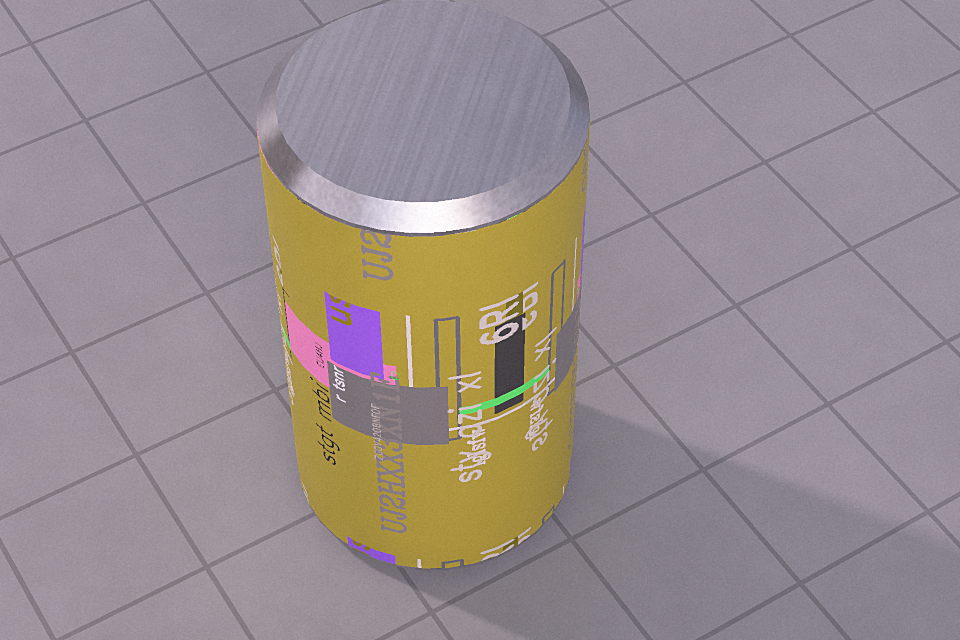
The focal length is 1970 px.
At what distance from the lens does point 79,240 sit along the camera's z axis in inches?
20.81

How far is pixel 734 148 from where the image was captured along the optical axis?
0.55 m

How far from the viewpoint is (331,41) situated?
1.304 ft

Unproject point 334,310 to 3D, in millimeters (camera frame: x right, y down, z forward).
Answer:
(-29, -2, 393)

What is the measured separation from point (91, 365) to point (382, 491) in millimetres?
105

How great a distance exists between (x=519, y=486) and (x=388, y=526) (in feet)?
0.10

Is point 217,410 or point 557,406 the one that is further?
point 217,410

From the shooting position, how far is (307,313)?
40.2 cm

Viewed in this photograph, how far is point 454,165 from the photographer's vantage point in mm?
374

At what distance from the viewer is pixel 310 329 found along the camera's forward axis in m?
0.41

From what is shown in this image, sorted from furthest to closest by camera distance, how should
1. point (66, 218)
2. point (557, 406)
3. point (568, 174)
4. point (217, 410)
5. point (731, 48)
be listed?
point (731, 48) > point (66, 218) > point (217, 410) > point (557, 406) > point (568, 174)

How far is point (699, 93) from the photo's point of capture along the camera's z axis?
1.855 ft

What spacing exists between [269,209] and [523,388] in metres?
0.07

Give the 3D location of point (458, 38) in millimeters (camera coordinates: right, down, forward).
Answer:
(-4, -57, 398)

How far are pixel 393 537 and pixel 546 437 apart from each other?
4.3 centimetres

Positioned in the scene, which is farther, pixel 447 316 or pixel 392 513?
pixel 392 513

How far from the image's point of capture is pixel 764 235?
0.53m

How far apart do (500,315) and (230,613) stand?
0.361 ft

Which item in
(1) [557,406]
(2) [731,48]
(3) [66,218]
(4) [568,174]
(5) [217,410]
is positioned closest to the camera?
(4) [568,174]

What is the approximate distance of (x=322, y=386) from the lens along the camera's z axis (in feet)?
1.37

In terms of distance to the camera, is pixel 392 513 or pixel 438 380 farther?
pixel 392 513

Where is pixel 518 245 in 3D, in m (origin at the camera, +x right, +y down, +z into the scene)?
(0.007, -0.014, 0.379)
